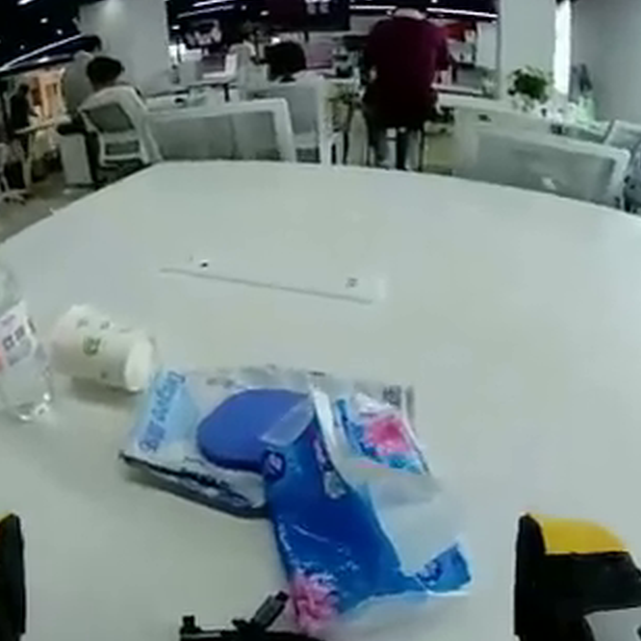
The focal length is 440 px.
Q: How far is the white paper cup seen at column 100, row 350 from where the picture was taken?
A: 37.4 centimetres
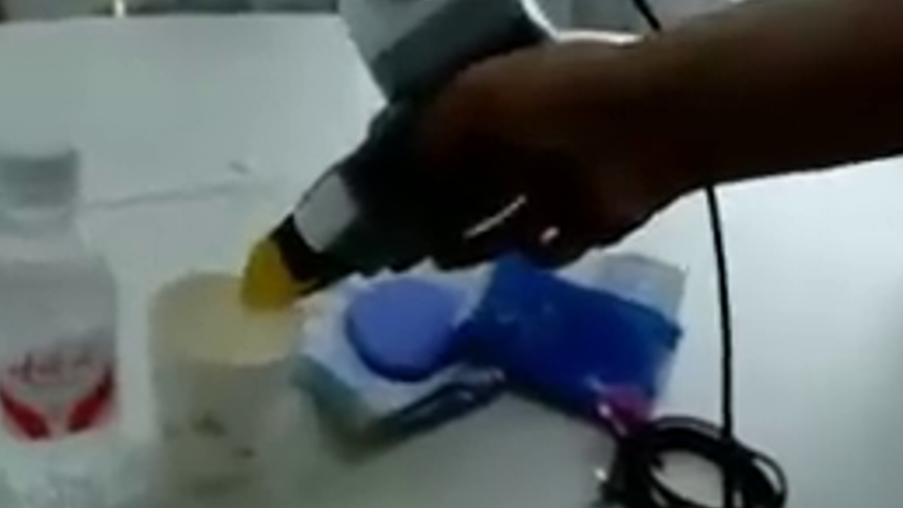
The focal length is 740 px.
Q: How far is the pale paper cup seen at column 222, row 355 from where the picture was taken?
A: 31.4 centimetres
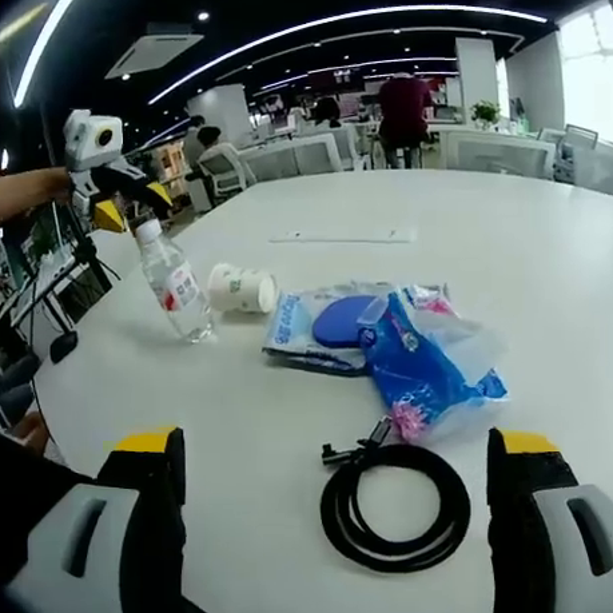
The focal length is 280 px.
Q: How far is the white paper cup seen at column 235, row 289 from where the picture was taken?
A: 37.2 centimetres
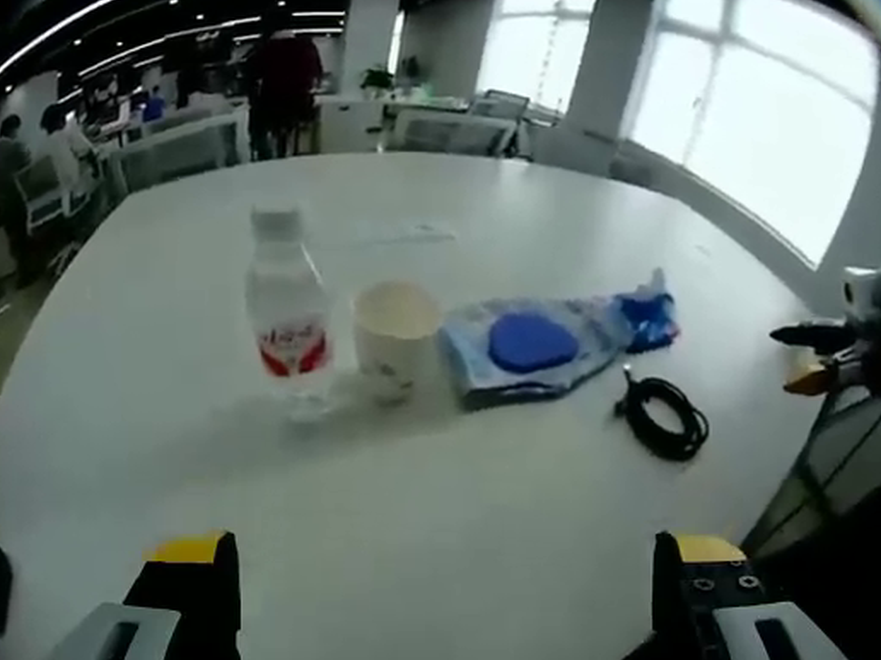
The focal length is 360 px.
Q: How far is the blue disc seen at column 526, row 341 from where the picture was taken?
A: 36.0 centimetres
